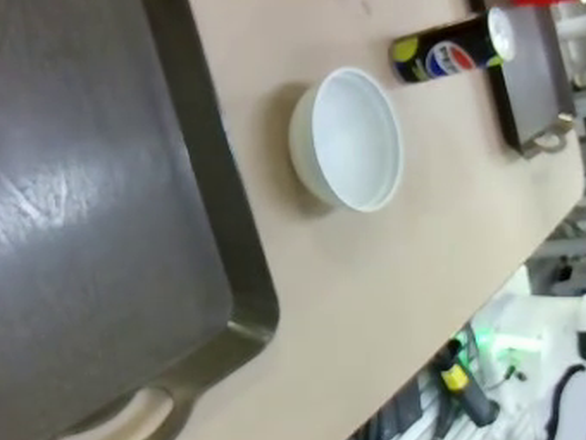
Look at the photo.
[request] Given 0.95 m, is the spot at pixel [342, 113] nearer the camera than that?
[reply] yes
[request] Estimate depth: the spot at pixel [95, 373].
[reply] approx. 0.358 m
[request] Please identify which of the spot at pixel [176, 30] and the spot at pixel [228, 31] is nearest the camera.
[reply] the spot at pixel [176, 30]
[request] hey which is further back, the spot at pixel [187, 14] or the spot at pixel [16, 173]
[reply] the spot at pixel [187, 14]
[request] What's the range from the camera to the spot at pixel [464, 147]?
[reply] approx. 0.704 m
